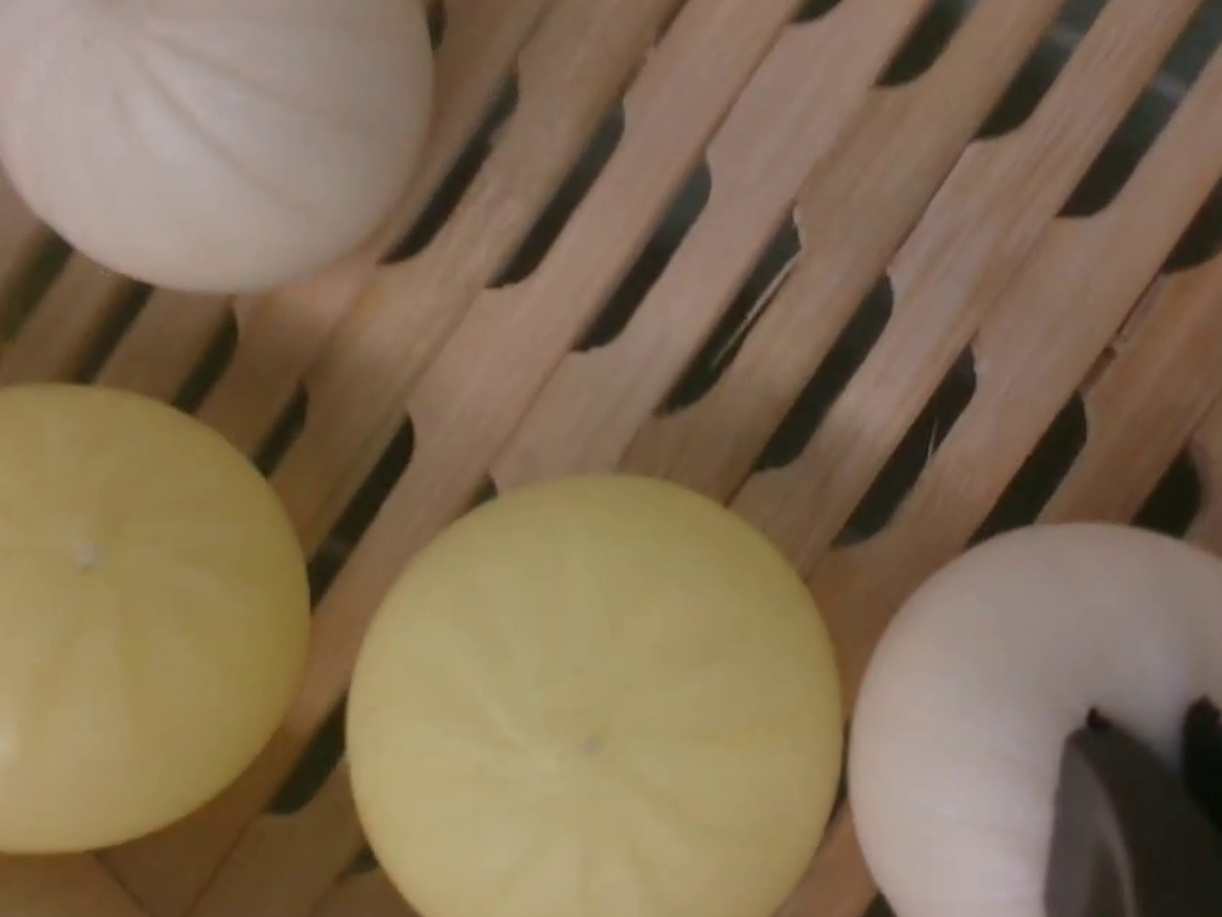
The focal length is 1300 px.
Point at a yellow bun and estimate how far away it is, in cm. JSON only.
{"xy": [593, 700], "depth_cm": 13.4}
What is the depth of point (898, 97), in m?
0.17
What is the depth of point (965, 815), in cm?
12.3
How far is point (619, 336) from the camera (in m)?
0.17
